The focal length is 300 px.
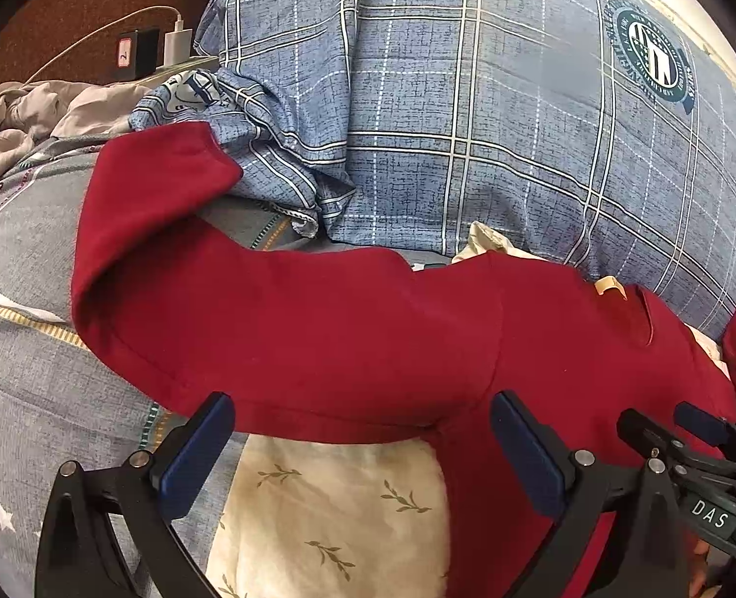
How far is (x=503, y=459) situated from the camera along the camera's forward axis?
5.01 inches

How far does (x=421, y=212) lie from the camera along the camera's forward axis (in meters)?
0.287

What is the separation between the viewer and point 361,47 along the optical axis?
222 mm

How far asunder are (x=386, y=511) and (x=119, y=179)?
238mm

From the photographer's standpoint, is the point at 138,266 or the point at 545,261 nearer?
the point at 138,266

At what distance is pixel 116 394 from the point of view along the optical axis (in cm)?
11.0

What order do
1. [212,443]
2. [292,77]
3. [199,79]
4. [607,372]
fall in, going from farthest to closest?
[292,77] → [199,79] → [607,372] → [212,443]

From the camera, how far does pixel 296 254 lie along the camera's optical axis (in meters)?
0.199

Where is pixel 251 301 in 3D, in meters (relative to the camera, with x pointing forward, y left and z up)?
(0.172, 0.070, -0.002)

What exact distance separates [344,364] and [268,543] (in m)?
0.103

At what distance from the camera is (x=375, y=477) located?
0.132 meters

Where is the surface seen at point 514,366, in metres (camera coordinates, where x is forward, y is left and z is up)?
(0.165, -0.089, -0.040)

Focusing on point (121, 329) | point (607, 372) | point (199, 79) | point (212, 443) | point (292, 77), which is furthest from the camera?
point (292, 77)

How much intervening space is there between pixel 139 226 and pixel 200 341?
0.073 meters

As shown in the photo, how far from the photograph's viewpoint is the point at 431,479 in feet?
0.427

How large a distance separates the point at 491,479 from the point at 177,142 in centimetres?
29.1

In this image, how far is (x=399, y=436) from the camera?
0.140m

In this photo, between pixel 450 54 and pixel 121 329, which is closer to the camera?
pixel 121 329

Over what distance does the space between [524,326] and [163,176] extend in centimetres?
26.4

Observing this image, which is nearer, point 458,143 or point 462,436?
point 462,436

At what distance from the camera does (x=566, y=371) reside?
16.6 centimetres

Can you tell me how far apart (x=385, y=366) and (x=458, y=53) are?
0.281 metres

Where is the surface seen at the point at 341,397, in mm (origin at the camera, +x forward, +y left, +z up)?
(142, 13, -48)
